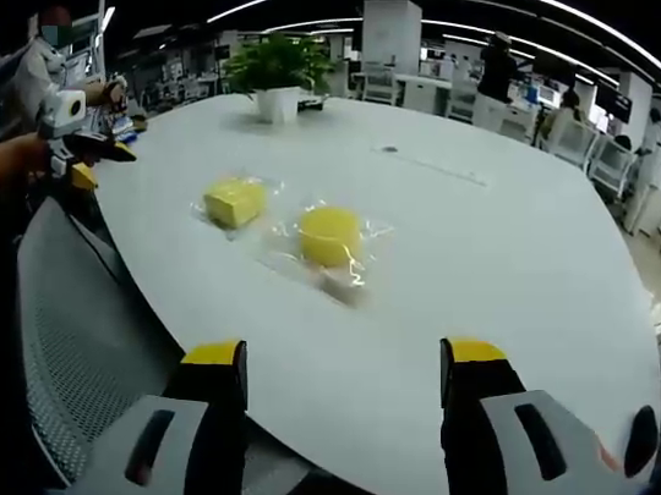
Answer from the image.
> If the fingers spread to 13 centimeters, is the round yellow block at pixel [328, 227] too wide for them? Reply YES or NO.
NO.
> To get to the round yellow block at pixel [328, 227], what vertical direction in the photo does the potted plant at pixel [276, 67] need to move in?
Down.
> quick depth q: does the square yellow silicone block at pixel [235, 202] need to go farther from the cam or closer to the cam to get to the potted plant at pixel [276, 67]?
Farther.
